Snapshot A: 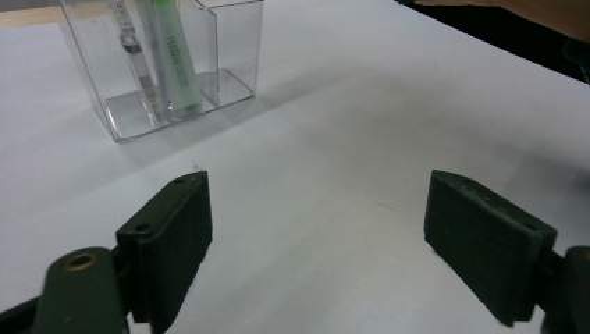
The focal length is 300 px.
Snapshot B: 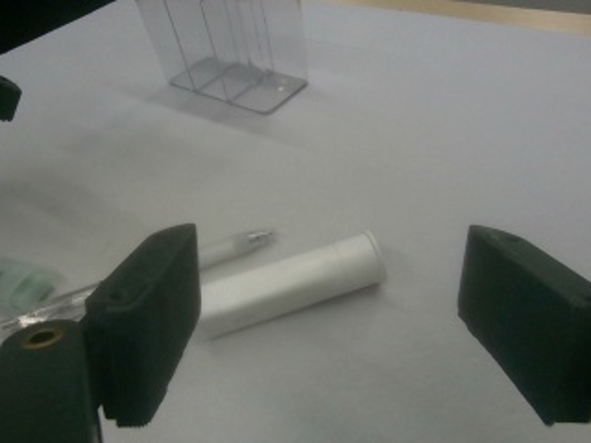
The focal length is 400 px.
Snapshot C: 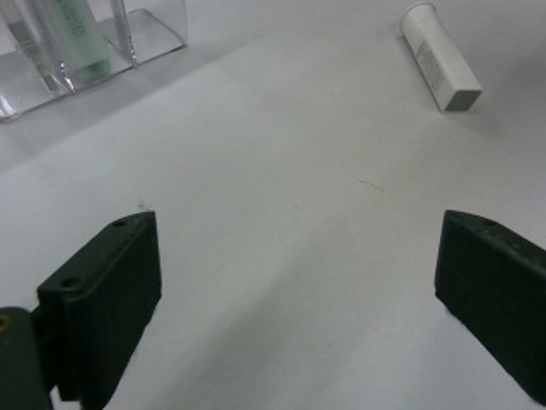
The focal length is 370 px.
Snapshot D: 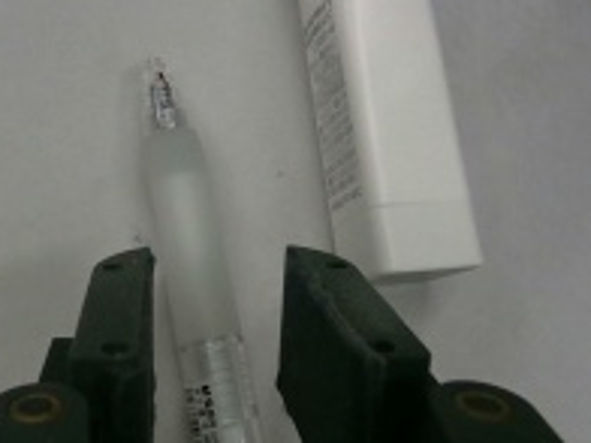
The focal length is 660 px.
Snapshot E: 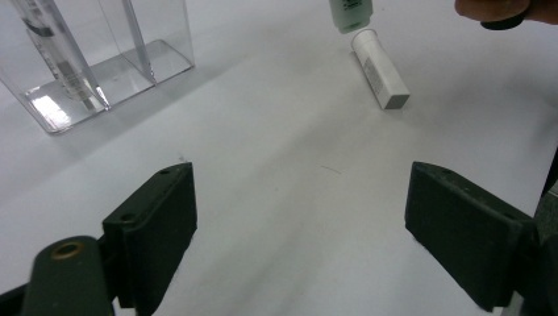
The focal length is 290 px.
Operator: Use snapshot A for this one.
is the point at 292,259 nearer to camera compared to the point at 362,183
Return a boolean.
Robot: true
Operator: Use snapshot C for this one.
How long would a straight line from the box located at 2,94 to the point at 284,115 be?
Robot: roughly 5.8 in
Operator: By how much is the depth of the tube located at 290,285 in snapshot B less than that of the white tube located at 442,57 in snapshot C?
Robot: 2.2 in
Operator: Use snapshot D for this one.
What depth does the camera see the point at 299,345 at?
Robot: roughly 3.6 in
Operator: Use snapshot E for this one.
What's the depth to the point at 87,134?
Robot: roughly 8.1 in
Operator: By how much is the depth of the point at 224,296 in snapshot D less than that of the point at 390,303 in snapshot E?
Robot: 1.6 in
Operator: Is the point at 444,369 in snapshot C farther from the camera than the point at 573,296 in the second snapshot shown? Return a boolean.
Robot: true
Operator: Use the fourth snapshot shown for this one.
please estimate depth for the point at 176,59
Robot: roughly 5.3 in
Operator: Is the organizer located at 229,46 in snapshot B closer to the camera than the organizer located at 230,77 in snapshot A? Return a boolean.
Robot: false
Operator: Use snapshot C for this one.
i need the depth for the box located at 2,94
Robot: roughly 7.3 in
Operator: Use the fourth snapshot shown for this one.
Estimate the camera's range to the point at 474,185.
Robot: roughly 5.9 in
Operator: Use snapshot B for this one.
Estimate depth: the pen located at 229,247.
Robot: roughly 8.7 in
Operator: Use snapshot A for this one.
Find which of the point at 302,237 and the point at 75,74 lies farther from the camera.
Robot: the point at 75,74
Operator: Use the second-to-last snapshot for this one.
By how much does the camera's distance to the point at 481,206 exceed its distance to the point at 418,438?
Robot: roughly 2.9 in
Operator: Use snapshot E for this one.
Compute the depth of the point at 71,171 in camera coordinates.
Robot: roughly 7.4 in
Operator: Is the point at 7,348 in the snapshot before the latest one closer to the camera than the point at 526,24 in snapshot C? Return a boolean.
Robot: true
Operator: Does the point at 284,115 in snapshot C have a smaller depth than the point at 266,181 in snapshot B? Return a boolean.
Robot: true
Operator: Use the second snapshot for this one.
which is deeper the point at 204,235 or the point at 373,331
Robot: the point at 204,235
